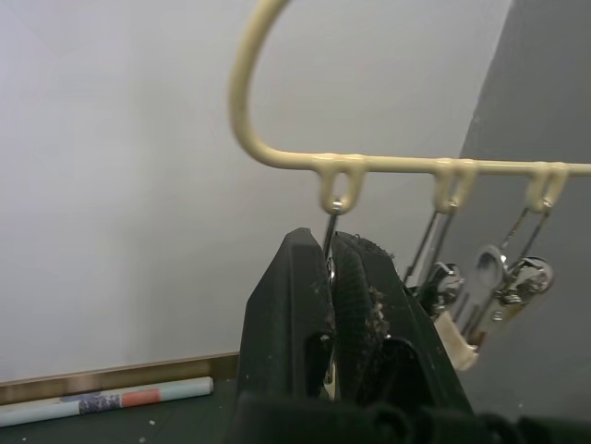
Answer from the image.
[INFO] more remote of the point at (117, 180) and the point at (452, 396): the point at (117, 180)
[INFO] camera-to-point at (160, 404) distance: 0.811 meters
[INFO] depth at the point at (146, 93): 0.507 meters
